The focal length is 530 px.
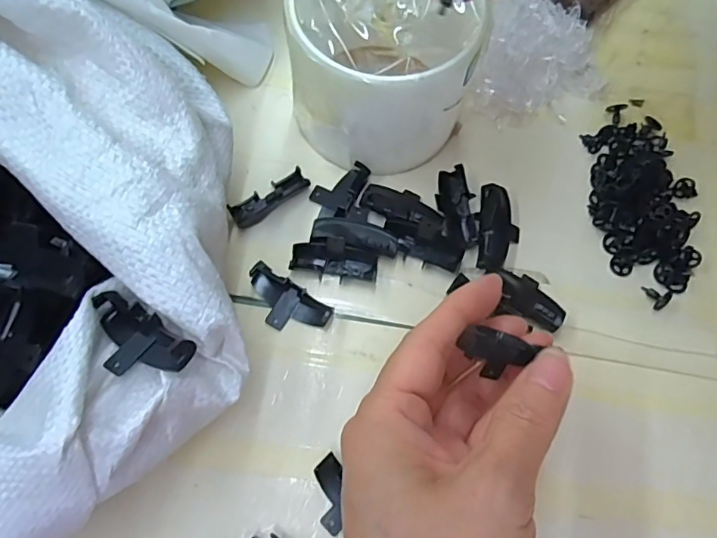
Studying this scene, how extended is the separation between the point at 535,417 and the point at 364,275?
0.110m

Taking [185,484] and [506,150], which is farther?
[506,150]

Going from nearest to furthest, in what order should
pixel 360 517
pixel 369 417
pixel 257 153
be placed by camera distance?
pixel 360 517, pixel 369 417, pixel 257 153

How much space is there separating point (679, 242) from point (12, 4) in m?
0.302

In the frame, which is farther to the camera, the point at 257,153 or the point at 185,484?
the point at 257,153

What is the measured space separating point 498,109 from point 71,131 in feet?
0.683

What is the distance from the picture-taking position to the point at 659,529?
223mm

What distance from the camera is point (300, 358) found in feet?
0.799

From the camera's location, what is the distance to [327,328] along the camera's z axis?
0.814 feet

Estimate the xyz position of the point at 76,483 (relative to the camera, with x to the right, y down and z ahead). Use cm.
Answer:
(-8.8, 6.7, 16.4)

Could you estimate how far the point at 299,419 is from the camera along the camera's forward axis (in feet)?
0.764

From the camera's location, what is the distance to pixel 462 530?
141 mm

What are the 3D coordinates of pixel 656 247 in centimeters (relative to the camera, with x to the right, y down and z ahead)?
(14.7, -1.1, 26.4)

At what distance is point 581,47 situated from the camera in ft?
0.988

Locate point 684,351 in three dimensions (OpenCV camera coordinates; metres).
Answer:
(0.153, 0.039, 0.250)

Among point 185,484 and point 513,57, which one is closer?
point 185,484

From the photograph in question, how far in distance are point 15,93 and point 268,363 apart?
144 millimetres

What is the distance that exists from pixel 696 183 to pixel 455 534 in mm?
235

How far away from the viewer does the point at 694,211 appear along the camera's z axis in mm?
271

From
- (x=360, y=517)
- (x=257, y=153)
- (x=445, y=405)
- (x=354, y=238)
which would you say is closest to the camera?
(x=360, y=517)

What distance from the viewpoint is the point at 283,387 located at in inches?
9.39

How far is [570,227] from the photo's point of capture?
10.61 inches
